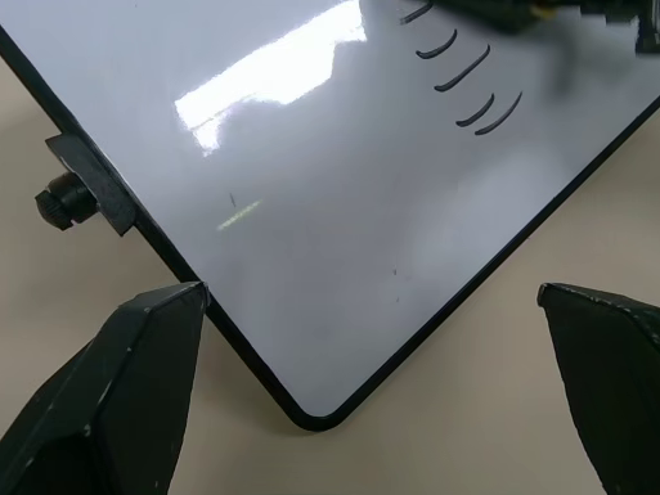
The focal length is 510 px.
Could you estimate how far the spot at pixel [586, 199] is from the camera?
0.193 meters
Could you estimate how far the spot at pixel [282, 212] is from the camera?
0.148 meters
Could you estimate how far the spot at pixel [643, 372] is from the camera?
0.072 meters
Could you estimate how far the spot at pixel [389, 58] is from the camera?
0.165 meters
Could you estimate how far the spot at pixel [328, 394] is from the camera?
0.148 meters
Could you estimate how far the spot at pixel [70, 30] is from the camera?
0.130 meters
